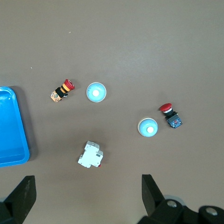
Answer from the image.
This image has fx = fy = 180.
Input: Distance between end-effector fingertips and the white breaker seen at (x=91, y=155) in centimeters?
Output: approx 43.6 centimeters
